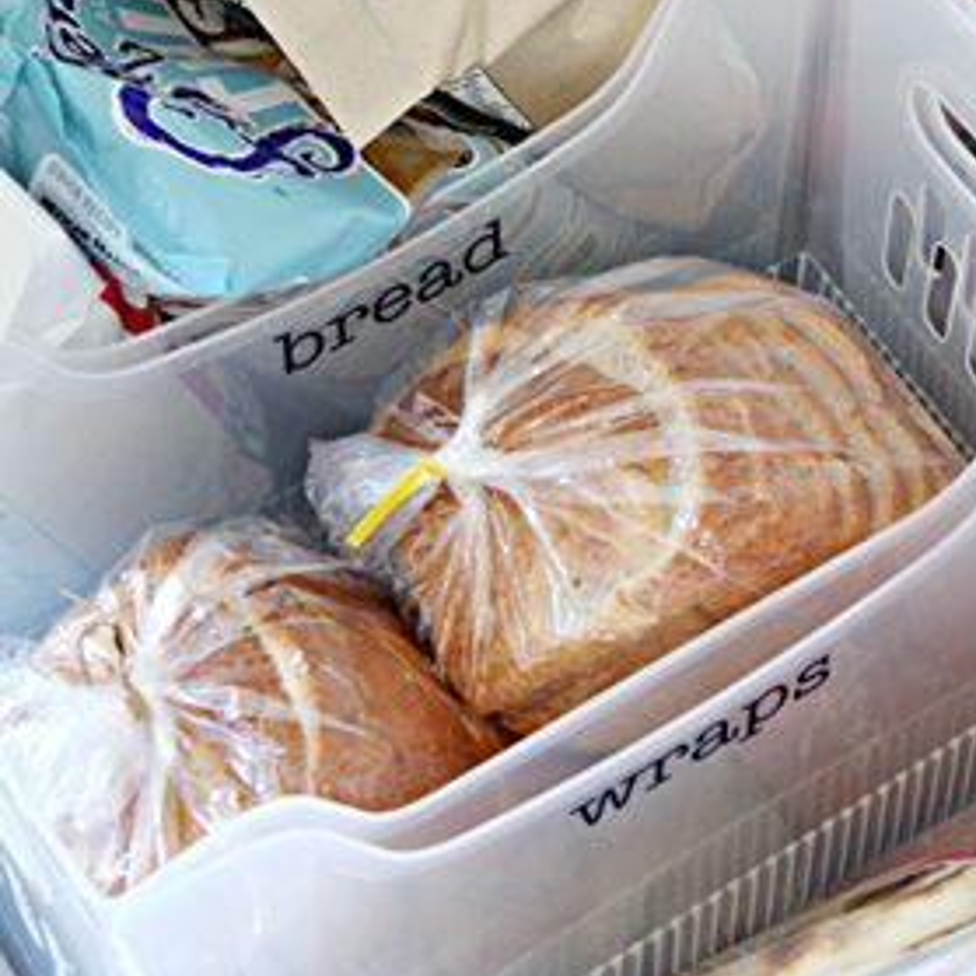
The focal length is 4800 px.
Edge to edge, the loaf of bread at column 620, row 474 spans 0.11 m.
